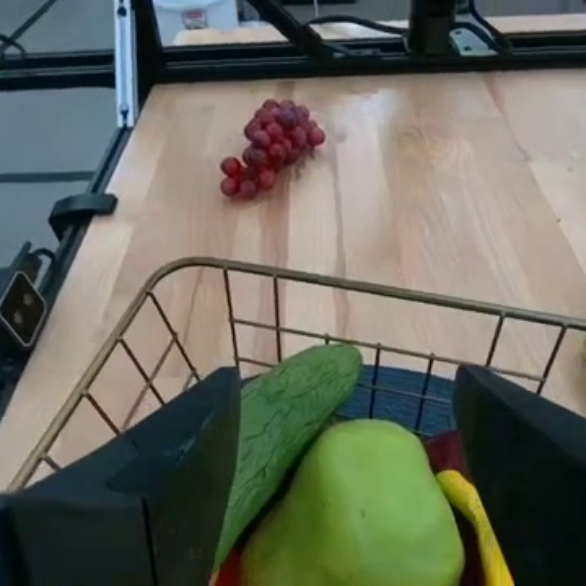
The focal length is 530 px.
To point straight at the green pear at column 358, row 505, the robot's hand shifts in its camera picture down.
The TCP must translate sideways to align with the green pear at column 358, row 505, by 11 mm to the right.
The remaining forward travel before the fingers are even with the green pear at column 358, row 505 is 47 mm.
